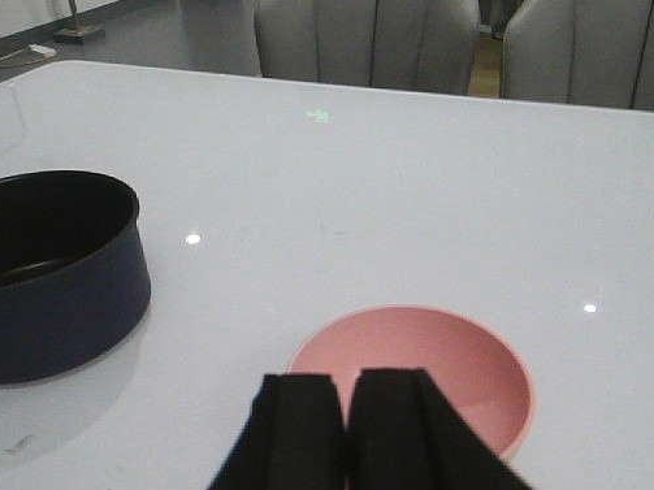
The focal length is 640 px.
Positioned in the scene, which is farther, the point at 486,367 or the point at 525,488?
the point at 486,367

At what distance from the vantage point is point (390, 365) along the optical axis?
41.3 centimetres

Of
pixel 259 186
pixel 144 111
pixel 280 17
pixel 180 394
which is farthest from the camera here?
pixel 280 17

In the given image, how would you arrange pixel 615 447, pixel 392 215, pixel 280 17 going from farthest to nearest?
pixel 280 17
pixel 392 215
pixel 615 447

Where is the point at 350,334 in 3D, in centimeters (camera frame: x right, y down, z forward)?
(1.5, 5.6, 40.0)

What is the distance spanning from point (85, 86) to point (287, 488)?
1.02 meters

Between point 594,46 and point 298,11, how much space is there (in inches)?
23.39

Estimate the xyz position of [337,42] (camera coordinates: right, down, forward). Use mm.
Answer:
(23, -441, 1397)

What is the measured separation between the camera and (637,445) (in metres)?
0.38

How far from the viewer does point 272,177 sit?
702mm

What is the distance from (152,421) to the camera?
41.1 cm

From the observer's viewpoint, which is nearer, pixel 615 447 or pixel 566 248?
pixel 615 447

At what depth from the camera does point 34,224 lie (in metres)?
0.54

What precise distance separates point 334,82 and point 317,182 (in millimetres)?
800

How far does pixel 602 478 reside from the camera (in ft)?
1.18

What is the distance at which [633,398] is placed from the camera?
409mm

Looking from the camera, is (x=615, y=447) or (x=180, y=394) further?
(x=180, y=394)

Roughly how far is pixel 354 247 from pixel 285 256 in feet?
0.20

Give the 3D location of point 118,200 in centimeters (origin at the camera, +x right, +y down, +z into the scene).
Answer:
(-16.9, -3.6, 52.1)

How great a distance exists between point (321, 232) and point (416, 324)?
0.21 m

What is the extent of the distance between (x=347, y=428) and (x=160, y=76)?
100.8 centimetres

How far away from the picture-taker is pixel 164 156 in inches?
30.09

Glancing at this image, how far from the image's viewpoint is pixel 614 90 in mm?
1205
